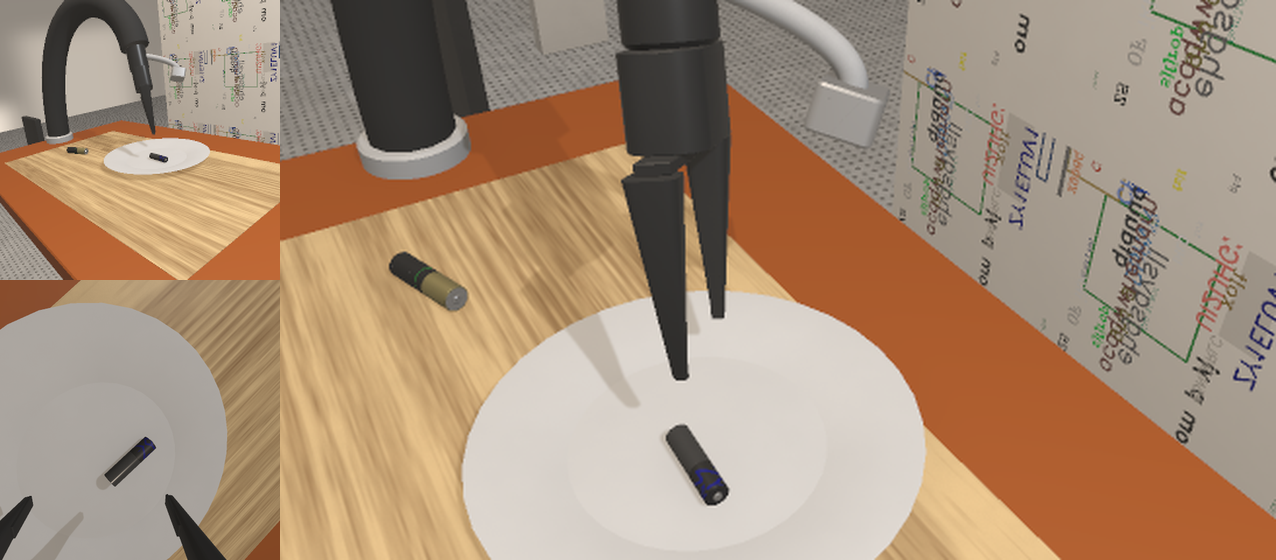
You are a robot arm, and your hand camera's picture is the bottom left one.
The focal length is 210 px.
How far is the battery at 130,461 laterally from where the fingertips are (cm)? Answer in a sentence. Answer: Laterally, the battery at 130,461 lies away from the gripper tips by 2.4cm right.
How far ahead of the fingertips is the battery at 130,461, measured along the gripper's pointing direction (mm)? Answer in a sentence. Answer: The forward offset of the battery at 130,461 from the gripper's fingertips along the tool axis is 52mm.
